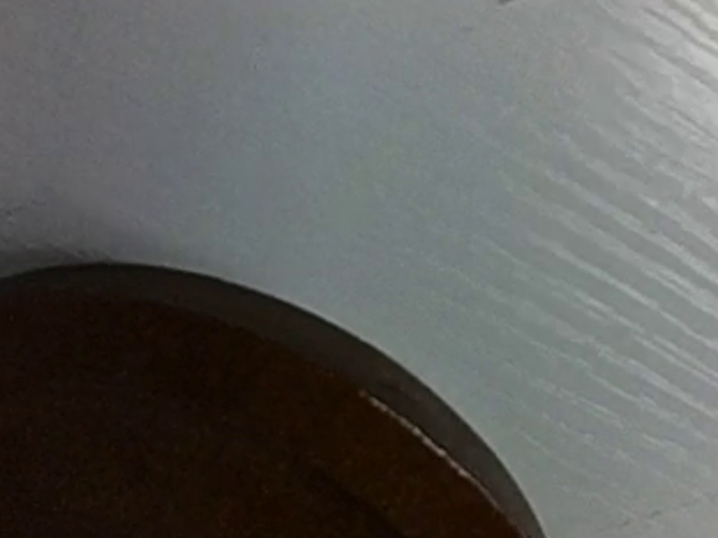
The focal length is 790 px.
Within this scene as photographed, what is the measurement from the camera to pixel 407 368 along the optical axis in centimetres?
8.4

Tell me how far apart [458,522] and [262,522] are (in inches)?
0.85

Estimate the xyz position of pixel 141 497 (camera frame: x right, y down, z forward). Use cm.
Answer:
(-2.5, 2.5, 8.5)

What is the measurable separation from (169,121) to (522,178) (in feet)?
0.120

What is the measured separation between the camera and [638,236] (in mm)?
78

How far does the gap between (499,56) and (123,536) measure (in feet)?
0.222

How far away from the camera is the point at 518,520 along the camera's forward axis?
8.2 centimetres

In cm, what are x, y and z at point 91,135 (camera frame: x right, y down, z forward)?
(-2.9, -1.4, 8.0)

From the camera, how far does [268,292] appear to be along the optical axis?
83mm

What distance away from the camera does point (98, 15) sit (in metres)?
0.077

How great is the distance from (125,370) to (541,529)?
5.1cm

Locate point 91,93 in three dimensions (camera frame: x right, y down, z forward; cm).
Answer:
(-2.8, -1.8, 7.9)

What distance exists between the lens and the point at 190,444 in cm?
8.2

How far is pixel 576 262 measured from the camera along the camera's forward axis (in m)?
0.079

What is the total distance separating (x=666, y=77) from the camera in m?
0.073

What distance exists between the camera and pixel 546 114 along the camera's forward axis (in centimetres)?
7.6
